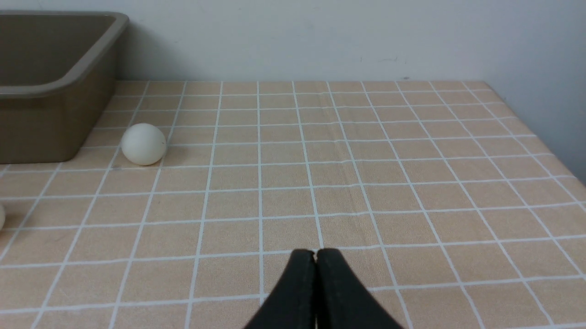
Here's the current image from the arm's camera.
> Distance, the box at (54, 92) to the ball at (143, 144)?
The Euclidean distance from the box at (54, 92) to the ball at (143, 144) measures 8.3 centimetres.
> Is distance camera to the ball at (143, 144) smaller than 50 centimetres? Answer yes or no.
yes
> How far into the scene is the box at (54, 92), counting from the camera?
The box at (54, 92) sits 34.4 centimetres from the camera.
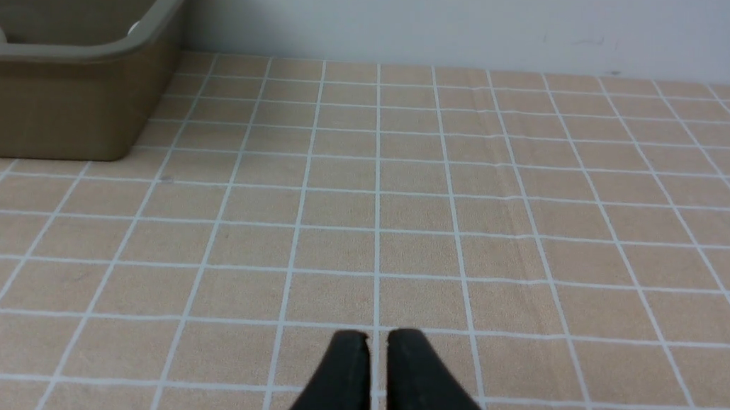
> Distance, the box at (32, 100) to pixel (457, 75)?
The Euclidean distance from the box at (32, 100) to pixel (457, 75) measures 33.2 centimetres.
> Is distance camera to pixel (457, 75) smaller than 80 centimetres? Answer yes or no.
yes
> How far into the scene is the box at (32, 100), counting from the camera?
The box at (32, 100) sits 39.1 centimetres from the camera.
